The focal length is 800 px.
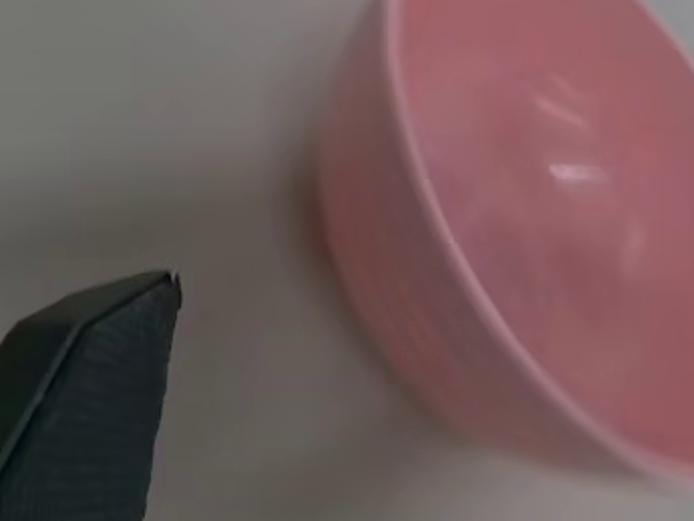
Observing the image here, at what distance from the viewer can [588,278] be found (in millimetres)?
236

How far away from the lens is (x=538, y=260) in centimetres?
23.3

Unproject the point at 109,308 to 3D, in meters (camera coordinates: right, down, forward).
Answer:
(-0.024, 0.005, 0.083)

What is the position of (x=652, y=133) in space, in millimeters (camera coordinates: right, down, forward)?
(96, -40, 243)

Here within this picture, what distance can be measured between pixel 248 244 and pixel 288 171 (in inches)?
1.00

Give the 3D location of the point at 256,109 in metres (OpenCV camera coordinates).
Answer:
(-0.022, -0.038, 0.196)

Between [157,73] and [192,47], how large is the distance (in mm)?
14

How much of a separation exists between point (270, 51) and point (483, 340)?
10.5cm

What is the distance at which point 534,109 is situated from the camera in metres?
0.24

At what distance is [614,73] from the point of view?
0.24m

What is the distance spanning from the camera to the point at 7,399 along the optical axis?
69 mm

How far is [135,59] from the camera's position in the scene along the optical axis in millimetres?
180

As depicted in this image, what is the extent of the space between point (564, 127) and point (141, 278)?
0.575 feet

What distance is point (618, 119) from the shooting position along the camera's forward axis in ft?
0.80

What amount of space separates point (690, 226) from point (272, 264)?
13.4cm

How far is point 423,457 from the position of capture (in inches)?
7.43

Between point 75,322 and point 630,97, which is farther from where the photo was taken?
point 630,97

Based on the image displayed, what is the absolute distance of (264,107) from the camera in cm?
19.9

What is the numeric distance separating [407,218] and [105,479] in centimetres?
7.9
